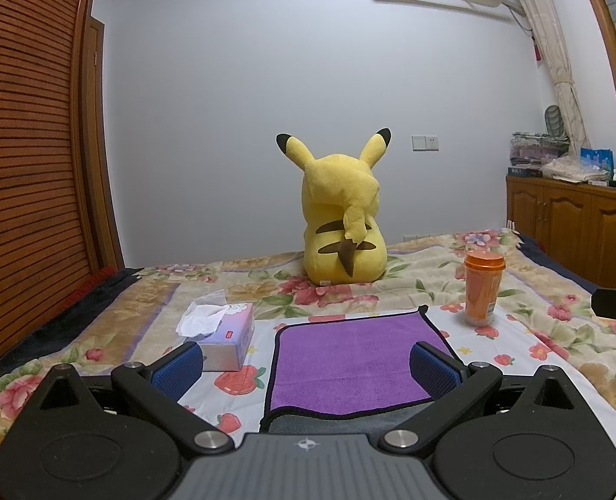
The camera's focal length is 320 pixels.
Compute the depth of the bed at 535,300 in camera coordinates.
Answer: around 0.631 meters
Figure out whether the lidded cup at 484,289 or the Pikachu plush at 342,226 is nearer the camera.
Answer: the lidded cup
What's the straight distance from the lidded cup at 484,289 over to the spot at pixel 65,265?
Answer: around 1.025 meters
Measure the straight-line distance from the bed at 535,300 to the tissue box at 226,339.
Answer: around 0.695 meters
